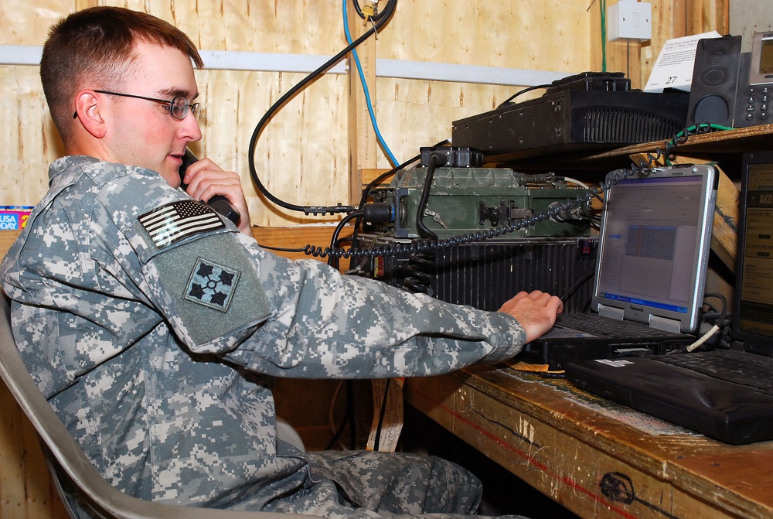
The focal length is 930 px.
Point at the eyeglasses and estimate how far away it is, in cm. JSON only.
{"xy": [171, 105], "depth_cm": 121.7}
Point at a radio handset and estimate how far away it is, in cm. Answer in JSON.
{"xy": [215, 199], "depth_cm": 142.3}
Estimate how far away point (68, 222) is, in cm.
104.9
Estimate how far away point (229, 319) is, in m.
1.01
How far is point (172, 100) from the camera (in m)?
1.22
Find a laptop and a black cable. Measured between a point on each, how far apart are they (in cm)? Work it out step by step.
Laptop: pixel (641, 270), depth ≈ 138.4 cm
Black cable: pixel (520, 222), depth ≈ 145.0 cm
Difference across the image ≈ 18.7 cm
Depth difference = 145.0 - 138.4 = 6.6 cm
Total distance = √(difference across the image² + depth difference²) = √(18.7² + 6.6²) = 19.8 cm
